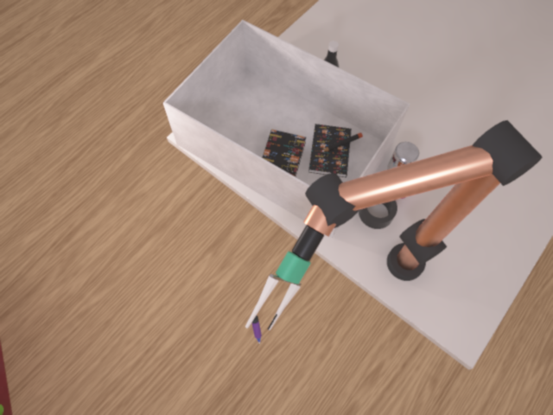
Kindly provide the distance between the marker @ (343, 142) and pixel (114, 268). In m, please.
Approximately 1.3 m.

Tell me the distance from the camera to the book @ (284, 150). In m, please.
Approximately 1.5 m.

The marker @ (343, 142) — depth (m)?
Approximately 1.5 m.

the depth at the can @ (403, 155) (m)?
Approximately 1.4 m.

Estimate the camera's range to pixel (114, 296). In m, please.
Approximately 2.2 m.

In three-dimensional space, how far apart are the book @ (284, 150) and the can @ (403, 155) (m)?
Approximately 0.4 m.

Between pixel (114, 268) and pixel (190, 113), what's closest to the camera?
Pixel (190, 113).

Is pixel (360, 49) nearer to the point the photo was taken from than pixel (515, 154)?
No.

